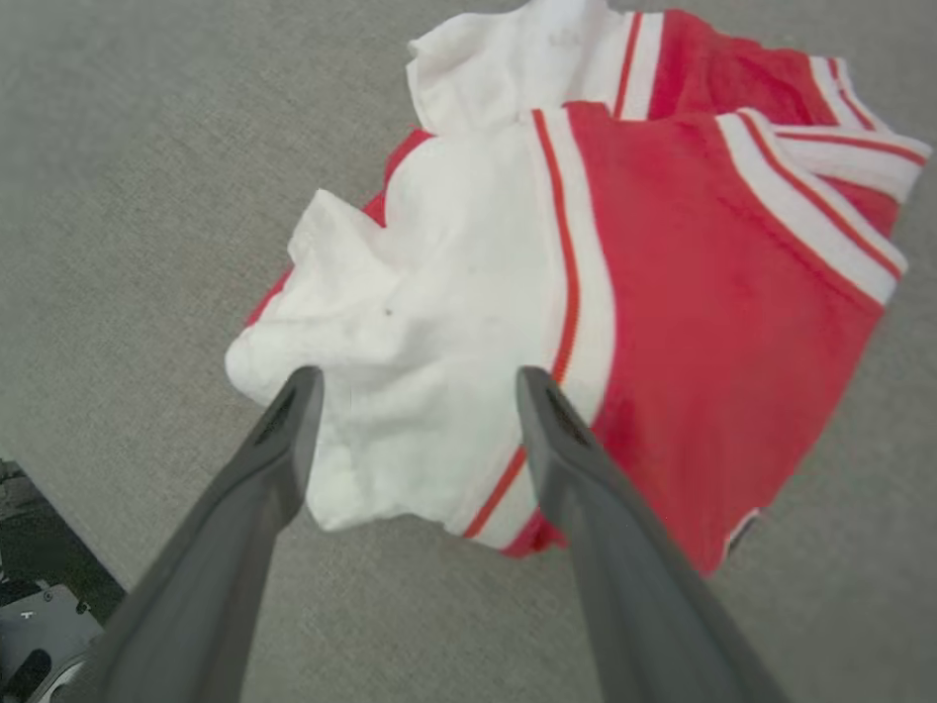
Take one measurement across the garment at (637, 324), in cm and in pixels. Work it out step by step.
True size ≈ 15.8 cm
Opposite edges: (383, 183), (823, 428)
Size in pixels = √((823 − 383)² + (428 − 183)²) = 504 px
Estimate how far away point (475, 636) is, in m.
0.171
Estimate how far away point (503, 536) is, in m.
0.143
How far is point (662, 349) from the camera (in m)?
0.132
